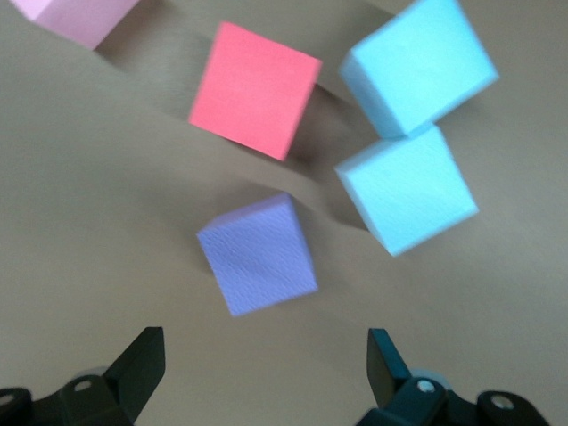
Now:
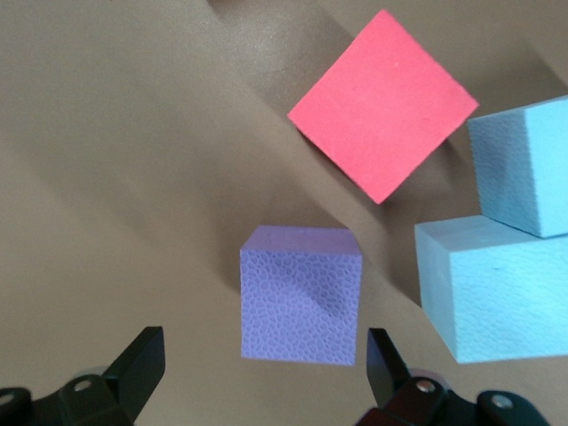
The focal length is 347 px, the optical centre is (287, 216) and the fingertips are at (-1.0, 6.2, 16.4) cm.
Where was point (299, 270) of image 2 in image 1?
[246, 232]
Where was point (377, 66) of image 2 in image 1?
[236, 62]
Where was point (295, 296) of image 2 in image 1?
[252, 254]
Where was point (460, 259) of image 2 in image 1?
[359, 178]
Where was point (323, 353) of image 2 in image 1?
[290, 288]
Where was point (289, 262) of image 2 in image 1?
[236, 229]
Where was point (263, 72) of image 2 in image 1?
[171, 98]
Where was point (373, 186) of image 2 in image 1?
[271, 148]
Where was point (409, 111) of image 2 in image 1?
[271, 84]
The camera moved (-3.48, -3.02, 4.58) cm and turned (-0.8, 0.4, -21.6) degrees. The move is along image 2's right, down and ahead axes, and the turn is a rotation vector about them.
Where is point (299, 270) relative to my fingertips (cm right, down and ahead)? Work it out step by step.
In image 1: (246, 232)
Lens distortion: small
Corrected for the turn = (246, 232) rotated by (0.8, -0.4, 21.6) degrees = (241, 211)
Disparity in y = 211 - 270 = -59 px
Pixels from centre = 211 - 216 = -5 px
Depth = (focal length * move down - pixels from centre * move ahead) / disparity = (347 * (-3.02) - (-5) * 4.58) / (-59) = (-1047.94 - (-22.9)) / (-59) = -1025.04 / (-59) = 17.4 cm
Right of the camera = (x - centre x) * depth / focal length = (299 - 287) * 17.4 / 347 = 0.6 cm
Down from the camera = (y - centre y) * depth / focal length = (270 - 216) * 17.4 / 347 = 2.7 cm
Offset = (right, down, depth) - fingertips = (0.6, 2.7, 17.4) - (-1.0, 6.2, 16.4) = (1.6, -3.5, 1.0) cm
Would closing now pinch that exact spot? no
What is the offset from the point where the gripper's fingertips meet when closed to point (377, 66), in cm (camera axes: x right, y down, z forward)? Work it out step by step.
In image 1: (236, 62)
Lens distortion: small
Corrected for the turn = (236, 62) rotated by (0.8, -0.4, 21.6) degrees = (295, 48)
Disparity in x = 295 - 377 = -82 px
Pixels from centre = 295 - 287 = 8 px
Depth = (focal length * move right - pixels from centre * move ahead) / disparity = (347 * (-3.48) - 8 * 4.58) / (-82) = (-1207.56 - 36.64) / (-82) = -1244.2 / (-82) = 15.2 cm
Right of the camera = (x - centre x) * depth / focal length = (377 - 287) * 15.2 / 347 = 3.9 cm
Down from the camera = (y - centre y) * depth / focal length = (66 - 216) * 15.2 / 347 = -6.6 cm
Offset = (right, down, depth) - fingertips = (3.9, -6.6, 15.2) - (-1.0, 6.2, 16.4) = (4.9, -12.8, -1.2) cm
Would closing now pinch that exact spot? no
